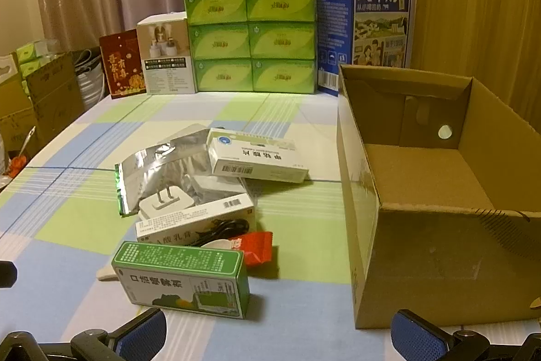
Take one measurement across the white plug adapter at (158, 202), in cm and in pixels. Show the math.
Actual span ≈ 5.9 cm
Edges: (139, 209), (187, 194)
Span in the image = √((187 − 139)² + (209 − 194)²) = 50 px
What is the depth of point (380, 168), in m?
0.46
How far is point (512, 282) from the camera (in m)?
0.23
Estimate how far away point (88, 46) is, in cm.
150.9
